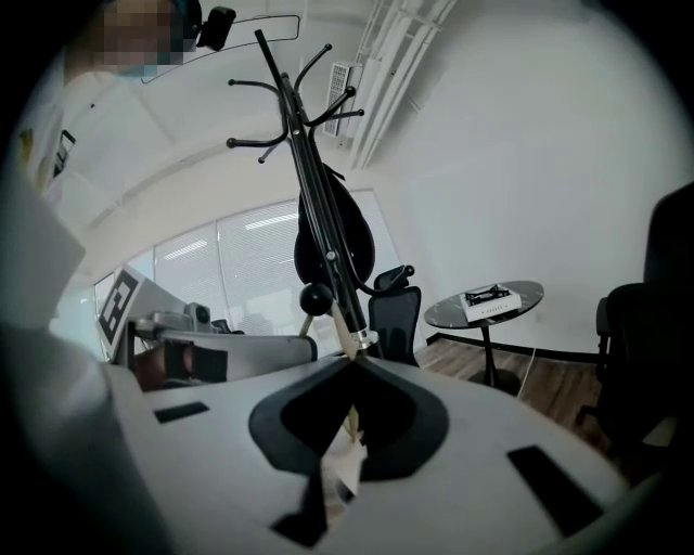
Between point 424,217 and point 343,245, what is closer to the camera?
point 343,245

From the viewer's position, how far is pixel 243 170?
5.904 ft

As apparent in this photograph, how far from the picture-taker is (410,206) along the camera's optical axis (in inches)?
79.54

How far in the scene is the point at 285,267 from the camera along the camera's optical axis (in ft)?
5.955

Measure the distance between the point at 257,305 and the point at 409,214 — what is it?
2220mm

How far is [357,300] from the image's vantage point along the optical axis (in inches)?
8.84

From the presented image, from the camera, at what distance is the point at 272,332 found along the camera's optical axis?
5.547ft

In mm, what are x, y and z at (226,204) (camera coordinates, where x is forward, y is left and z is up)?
(1719, 1609, 912)

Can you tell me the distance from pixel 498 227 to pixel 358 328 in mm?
1515

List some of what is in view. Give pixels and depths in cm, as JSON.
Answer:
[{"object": "umbrella", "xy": [315, 183], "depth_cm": 22.9}]

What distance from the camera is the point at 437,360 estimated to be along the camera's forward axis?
5.290ft

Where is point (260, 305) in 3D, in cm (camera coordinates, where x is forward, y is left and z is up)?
(170.0, 101.6, -34.4)

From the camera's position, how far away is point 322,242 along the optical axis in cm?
21.9

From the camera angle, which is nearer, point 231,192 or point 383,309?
point 383,309

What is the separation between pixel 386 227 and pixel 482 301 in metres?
1.708

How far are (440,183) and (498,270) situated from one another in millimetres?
1035

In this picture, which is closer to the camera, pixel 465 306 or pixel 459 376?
pixel 465 306

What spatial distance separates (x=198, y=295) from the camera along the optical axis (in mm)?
1536
